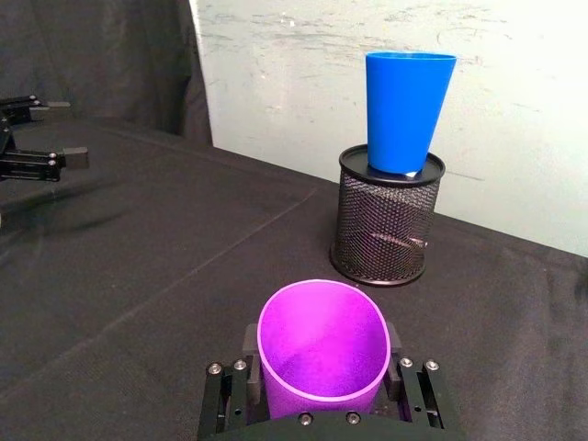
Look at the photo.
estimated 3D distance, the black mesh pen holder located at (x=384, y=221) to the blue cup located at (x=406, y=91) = 9.6cm.
